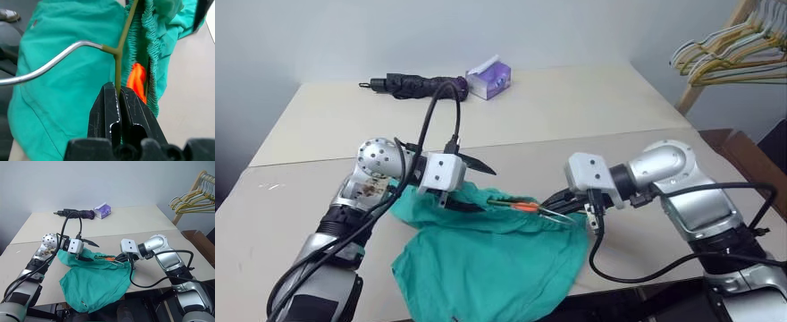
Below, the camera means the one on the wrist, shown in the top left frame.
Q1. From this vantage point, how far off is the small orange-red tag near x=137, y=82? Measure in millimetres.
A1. ~116 mm

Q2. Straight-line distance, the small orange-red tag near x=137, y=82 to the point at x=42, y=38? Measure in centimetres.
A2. ~17 cm

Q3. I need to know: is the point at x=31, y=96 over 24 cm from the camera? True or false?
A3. False

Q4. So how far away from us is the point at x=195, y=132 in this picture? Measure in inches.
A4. ~8 in

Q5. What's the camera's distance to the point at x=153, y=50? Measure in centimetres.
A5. ~13 cm

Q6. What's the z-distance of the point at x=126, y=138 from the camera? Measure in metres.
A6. ~0.06 m

